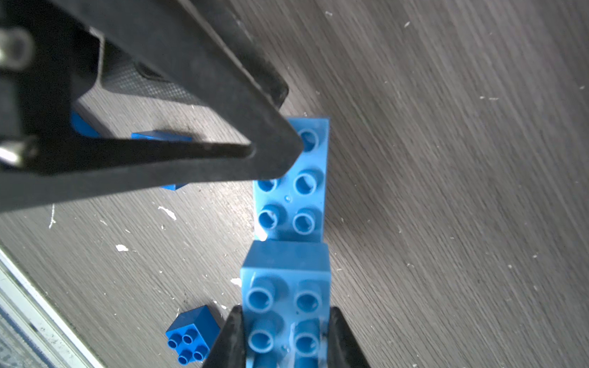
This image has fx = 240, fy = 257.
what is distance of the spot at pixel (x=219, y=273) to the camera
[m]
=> 0.193 metres.
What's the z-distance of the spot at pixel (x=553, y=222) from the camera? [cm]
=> 13.8 centimetres.
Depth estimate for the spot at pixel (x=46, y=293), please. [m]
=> 0.241 metres.
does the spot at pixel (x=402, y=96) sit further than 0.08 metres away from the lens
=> Yes.
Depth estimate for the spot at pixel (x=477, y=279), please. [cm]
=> 15.5 centimetres.
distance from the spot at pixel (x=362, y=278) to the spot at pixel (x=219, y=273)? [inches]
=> 4.4 inches.
